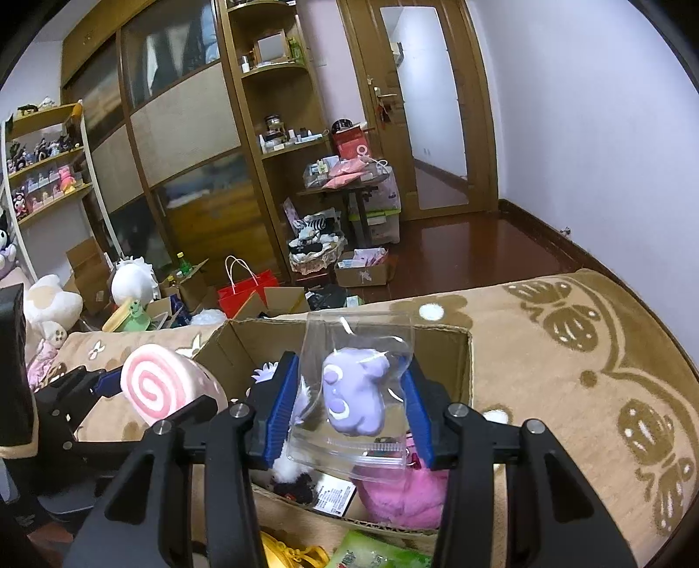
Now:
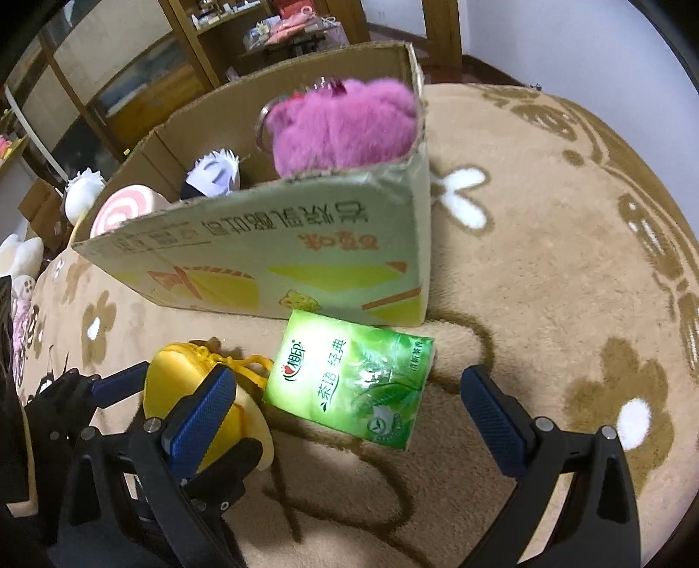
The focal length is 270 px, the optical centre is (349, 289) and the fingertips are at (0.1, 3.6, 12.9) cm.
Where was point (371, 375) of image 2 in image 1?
out of view
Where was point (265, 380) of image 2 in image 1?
[322, 564]
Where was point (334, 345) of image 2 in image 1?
[375, 558]
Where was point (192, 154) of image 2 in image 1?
[261, 354]
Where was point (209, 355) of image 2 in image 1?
[285, 548]
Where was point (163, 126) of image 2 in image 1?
[238, 322]
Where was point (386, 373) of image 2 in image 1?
out of view
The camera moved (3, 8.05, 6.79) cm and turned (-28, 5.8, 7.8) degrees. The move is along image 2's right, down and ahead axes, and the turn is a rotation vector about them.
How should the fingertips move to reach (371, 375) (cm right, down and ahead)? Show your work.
In image 1: out of view, so can't triangulate
Depth ≈ 11.2 cm
Right of the camera ≈ 1.0 cm
Down from the camera ≈ 3.7 cm
From the fingertips = (right, down, depth) − fingertips = (1.0, 3.7, 11.2) − (0.1, 3.6, 12.9) = (0.9, 0.1, -1.7) cm
Between the fingers? yes
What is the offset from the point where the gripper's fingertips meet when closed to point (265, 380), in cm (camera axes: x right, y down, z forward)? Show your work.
In image 1: (322, 564)
Lens distortion: too large to triangulate
Depth ≈ 13.5 cm
Right of the camera ≈ -4.5 cm
Down from the camera ≈ 4.9 cm
From the fingertips = (right, down, depth) − fingertips = (-4.5, 4.9, 13.5) − (0.1, 3.6, 12.9) = (-4.6, 1.3, 0.6) cm
Between the fingers? maybe
